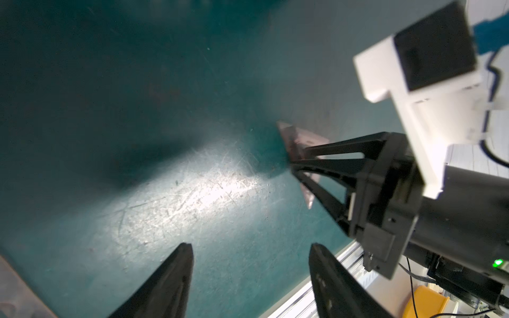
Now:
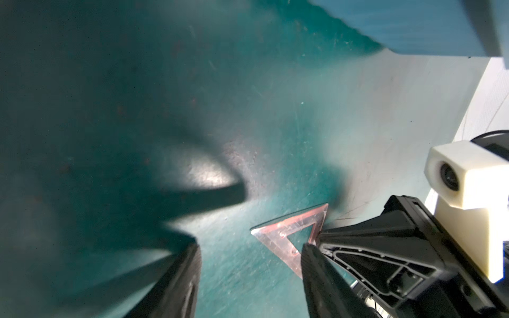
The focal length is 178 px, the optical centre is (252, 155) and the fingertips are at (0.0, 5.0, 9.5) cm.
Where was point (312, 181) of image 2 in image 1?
[250, 117]
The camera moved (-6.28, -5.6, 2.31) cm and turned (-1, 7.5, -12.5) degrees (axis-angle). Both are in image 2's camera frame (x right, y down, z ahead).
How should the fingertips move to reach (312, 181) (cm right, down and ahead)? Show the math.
Same point in image 1: (250, 117)
Lens distortion: small
With the camera's turn undone = (250, 117) rotated by (1, -7.5, 12.5) degrees = (235, 111)
Disparity in x = 235 - 312 = -77 px
Pixels from centre = 235 - 252 = -17 px
Depth = (focal length · move right - pixels from centre · move ahead) / disparity = (178 · (-6.28) - (-17) · 2.31) / (-77) = (-1117.84 - (-39.27)) / (-77) = -1078.57 / (-77) = 14.0 cm
Right of the camera = (x - centre x) · depth / focal length = (312 - 252) · 14.0 / 178 = 4.7 cm
Down from the camera = (y - centre y) · depth / focal length = (181 - 155) · 14.0 / 178 = 2.0 cm
From the fingertips = (right, down, depth) - fingertips = (4.7, 2.0, 14.0) - (0.0, 5.0, 9.5) = (4.7, -3.0, 4.5) cm
Is that point where the fingertips would close? no
